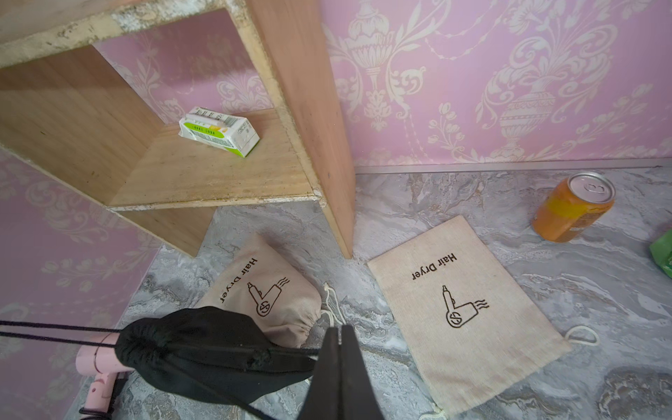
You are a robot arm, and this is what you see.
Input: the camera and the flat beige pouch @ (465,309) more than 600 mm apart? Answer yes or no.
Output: No
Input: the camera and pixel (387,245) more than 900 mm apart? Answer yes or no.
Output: No
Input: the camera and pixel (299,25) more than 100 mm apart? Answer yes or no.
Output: Yes
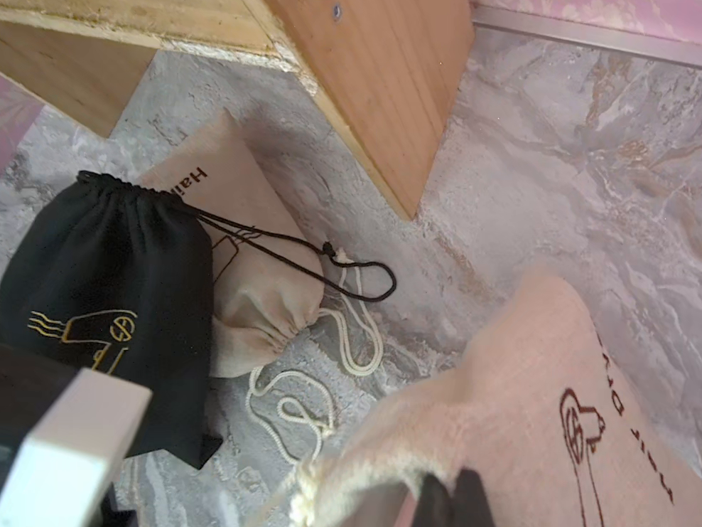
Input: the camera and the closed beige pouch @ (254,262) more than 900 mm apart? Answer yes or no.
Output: No
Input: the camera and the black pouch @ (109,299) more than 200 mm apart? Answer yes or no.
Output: Yes
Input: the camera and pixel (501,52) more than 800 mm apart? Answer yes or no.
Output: No
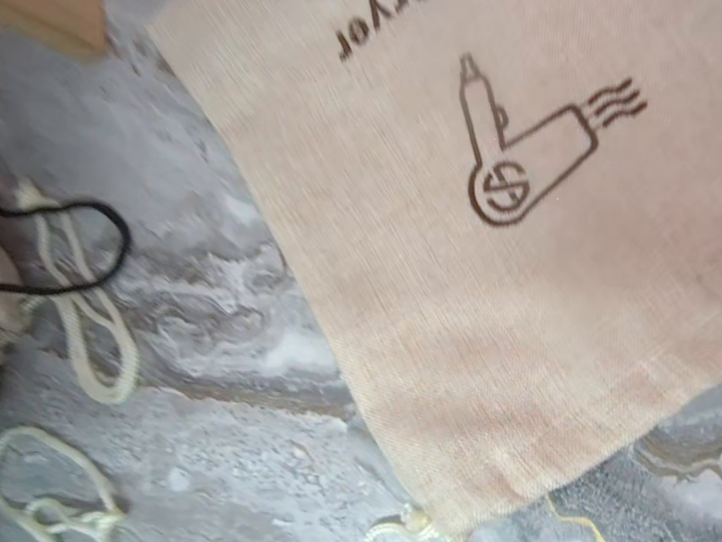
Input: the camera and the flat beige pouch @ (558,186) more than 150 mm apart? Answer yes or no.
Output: Yes
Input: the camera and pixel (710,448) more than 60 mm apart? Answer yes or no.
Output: Yes
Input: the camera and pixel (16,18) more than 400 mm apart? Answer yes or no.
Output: No
